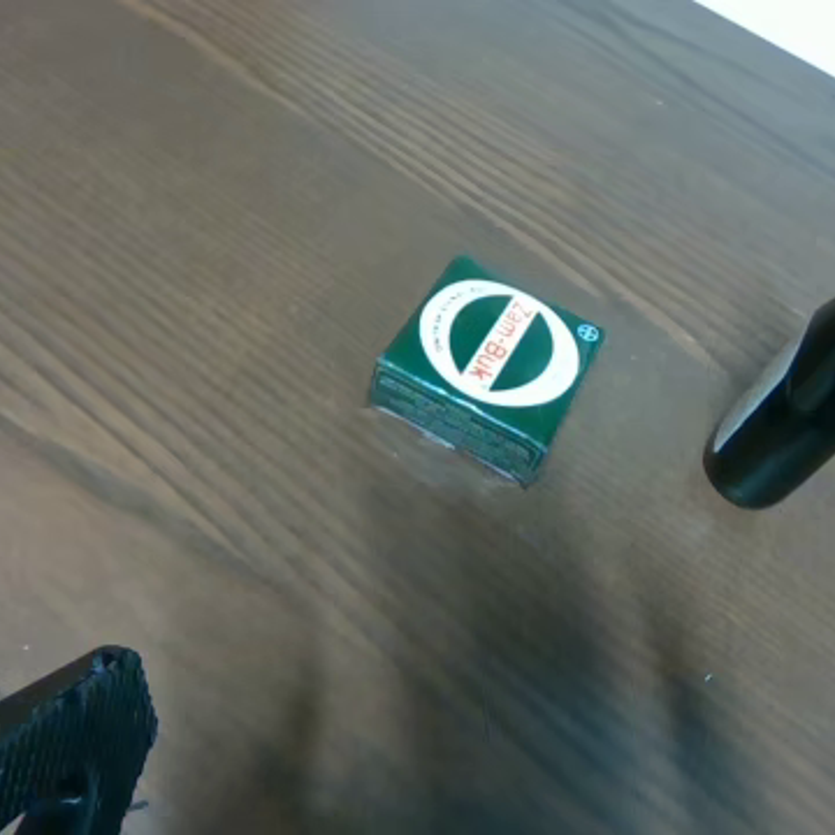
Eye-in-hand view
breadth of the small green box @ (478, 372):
2.4 in
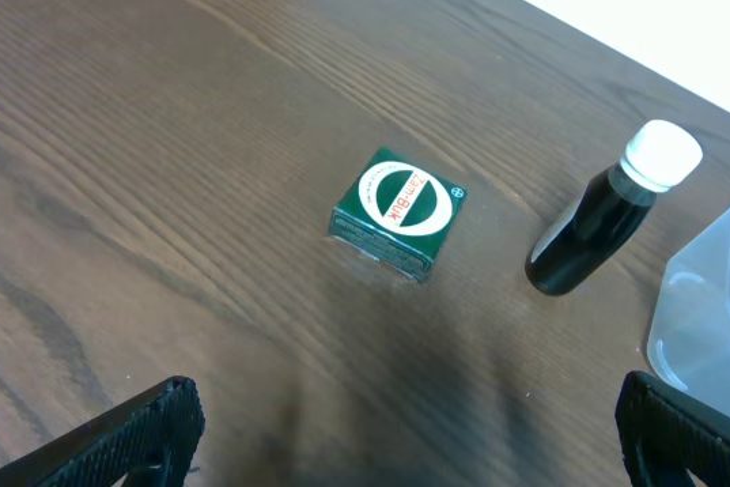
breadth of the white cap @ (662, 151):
1.3 in
